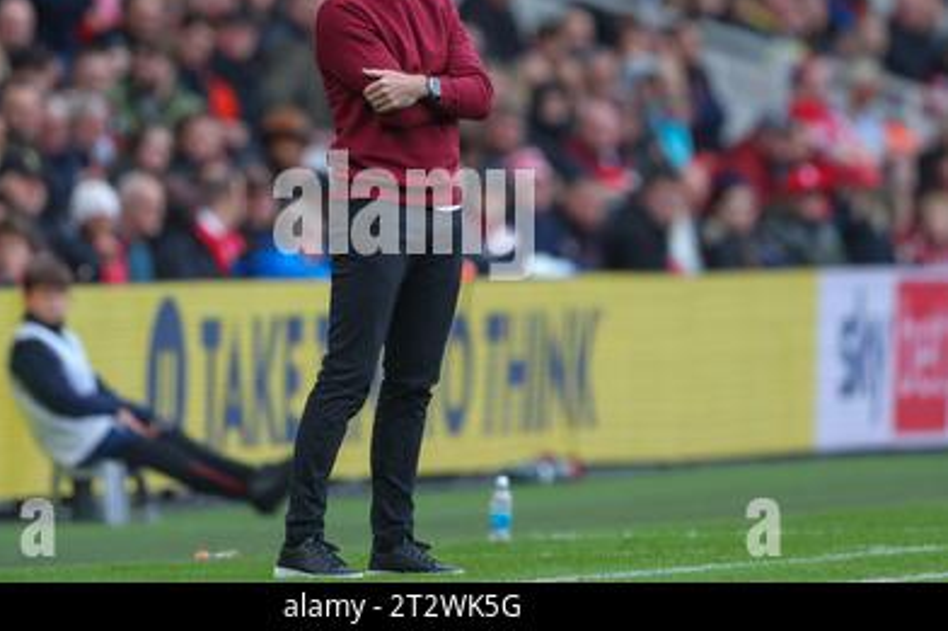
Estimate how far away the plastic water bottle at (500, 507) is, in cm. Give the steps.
Opposite edges: (500, 475), (500, 540)
True size ≈ 30.4 cm
Apparent size = 540 - 475 = 65 px
Focal length ≈ 2890 px
Distance from the camera = focal length * true size / apparent size = 2890 * 30.4 / 65 = 1351.6 cm
